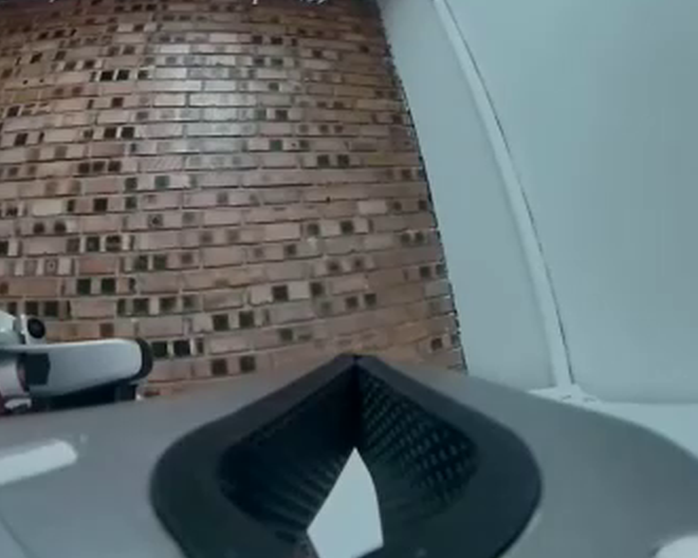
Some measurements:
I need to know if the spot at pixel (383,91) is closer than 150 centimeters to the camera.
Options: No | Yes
Yes

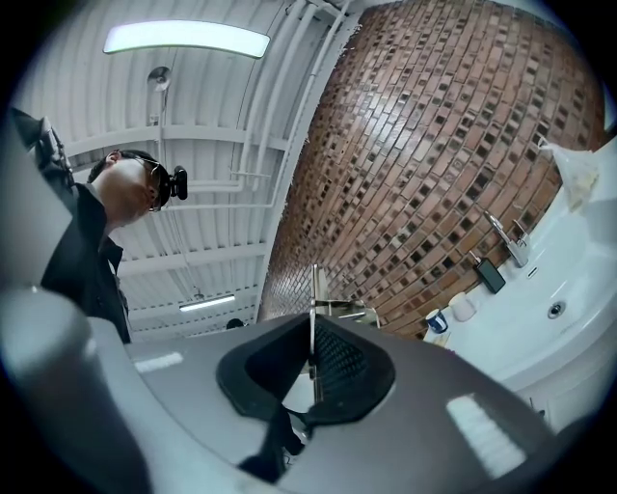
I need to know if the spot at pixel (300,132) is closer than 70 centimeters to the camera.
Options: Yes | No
No

